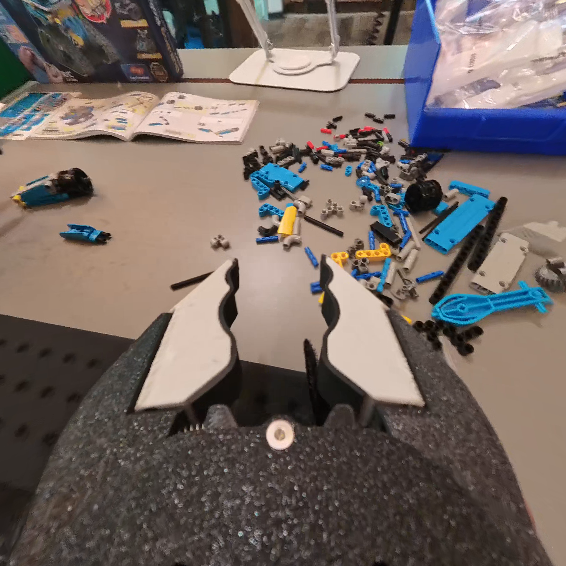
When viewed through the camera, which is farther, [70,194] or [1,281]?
[70,194]

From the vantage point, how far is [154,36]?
411 millimetres

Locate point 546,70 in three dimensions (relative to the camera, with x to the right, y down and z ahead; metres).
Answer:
(0.272, -0.220, 0.245)

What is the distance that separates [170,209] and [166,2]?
262.9 centimetres

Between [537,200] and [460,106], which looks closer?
[537,200]

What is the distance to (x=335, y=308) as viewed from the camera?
9.5cm

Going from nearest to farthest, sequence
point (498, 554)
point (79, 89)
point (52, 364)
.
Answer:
point (498, 554), point (52, 364), point (79, 89)

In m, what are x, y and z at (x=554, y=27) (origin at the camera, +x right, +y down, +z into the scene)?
(0.270, -0.254, 0.236)

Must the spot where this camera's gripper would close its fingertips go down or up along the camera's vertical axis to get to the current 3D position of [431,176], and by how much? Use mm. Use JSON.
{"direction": "up", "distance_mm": 113}

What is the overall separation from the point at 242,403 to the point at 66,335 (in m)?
0.15

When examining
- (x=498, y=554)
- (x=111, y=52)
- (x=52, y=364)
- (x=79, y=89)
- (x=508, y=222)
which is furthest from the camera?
(x=79, y=89)

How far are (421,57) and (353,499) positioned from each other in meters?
0.45

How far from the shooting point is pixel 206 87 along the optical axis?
1.485ft

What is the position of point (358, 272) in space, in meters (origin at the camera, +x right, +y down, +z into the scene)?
(0.070, -0.010, 0.220)

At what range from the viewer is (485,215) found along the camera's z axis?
0.24 metres

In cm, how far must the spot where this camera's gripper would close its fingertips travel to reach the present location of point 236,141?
27.9

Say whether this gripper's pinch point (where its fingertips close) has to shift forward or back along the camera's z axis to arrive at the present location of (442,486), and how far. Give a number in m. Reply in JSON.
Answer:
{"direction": "back", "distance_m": 0.108}

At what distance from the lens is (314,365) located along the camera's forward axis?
0.590 ft

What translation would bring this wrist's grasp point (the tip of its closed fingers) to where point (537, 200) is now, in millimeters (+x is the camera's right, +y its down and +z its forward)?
(272, -72, 101)

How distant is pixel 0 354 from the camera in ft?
0.60

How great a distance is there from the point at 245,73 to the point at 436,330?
0.56 m

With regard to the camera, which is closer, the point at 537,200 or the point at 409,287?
the point at 409,287

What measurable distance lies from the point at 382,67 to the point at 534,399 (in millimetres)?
560

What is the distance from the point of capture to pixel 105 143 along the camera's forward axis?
0.37 m

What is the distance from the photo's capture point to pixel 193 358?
73mm

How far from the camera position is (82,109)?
43.0 cm

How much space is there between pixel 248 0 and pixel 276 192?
0.38 metres
